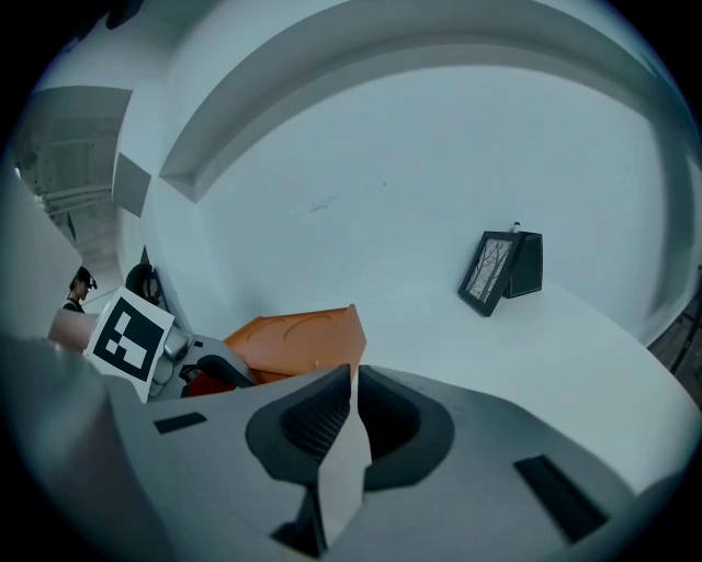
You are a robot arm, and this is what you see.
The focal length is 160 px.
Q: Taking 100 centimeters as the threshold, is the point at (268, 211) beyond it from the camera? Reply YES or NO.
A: NO
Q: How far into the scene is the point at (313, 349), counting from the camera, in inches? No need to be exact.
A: around 8 inches
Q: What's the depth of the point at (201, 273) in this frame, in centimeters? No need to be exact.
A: around 59 centimeters
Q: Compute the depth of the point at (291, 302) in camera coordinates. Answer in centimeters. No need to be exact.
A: around 55 centimeters
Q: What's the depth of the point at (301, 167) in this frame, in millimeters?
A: around 399 millimeters
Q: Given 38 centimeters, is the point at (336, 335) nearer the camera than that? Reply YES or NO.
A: YES
